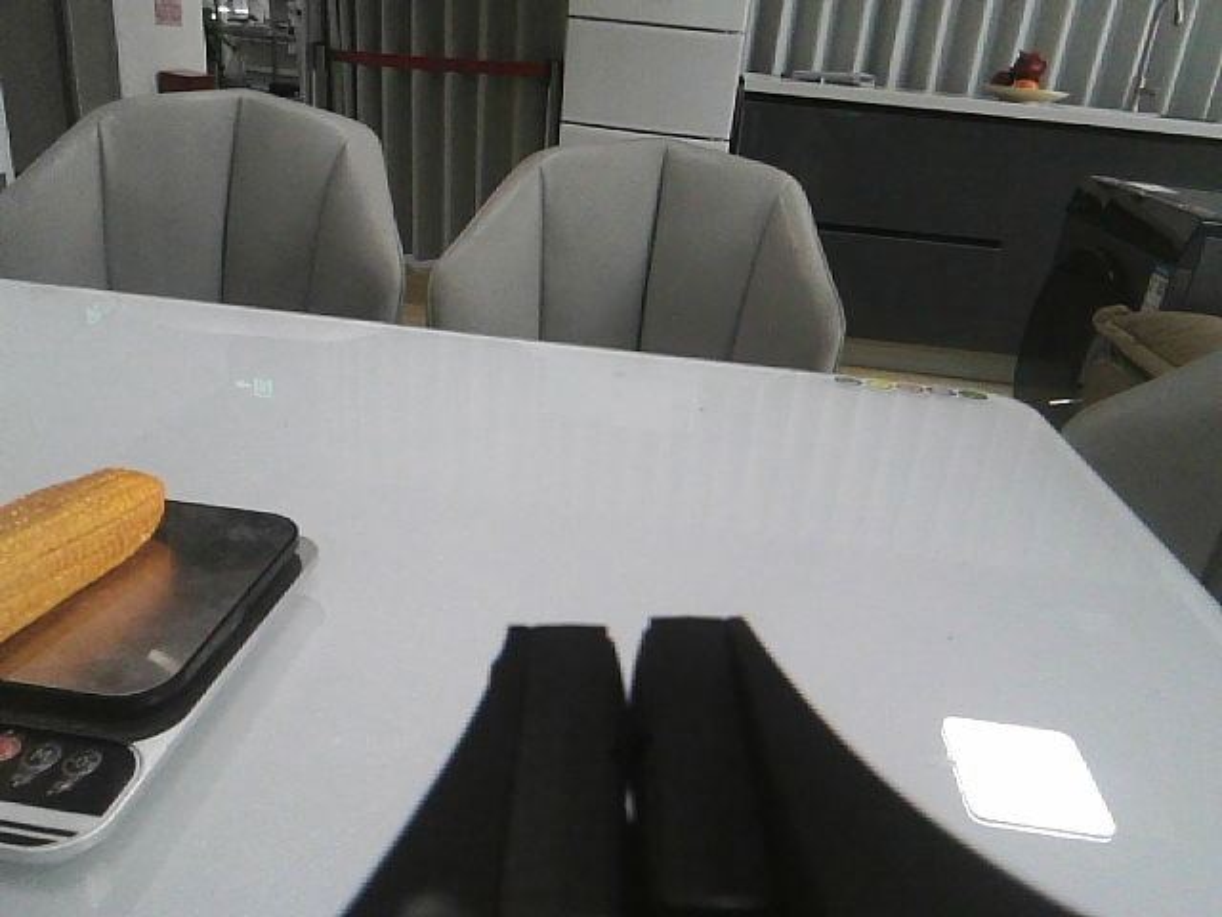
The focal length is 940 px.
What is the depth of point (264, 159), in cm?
117.4
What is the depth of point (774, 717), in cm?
8.7
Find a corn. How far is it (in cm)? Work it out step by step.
Pixel: (69, 530)
Opposite edges: (35, 491), (94, 580)
Apparent size = sqrt((94 - 35)^2 + (580 - 491)^2) = 107 px
Real size: about 4.5 cm
Depth = focal length * real size / apparent size = 940 * 4.5 / 107 = 39.5 cm
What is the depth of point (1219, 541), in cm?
74.6
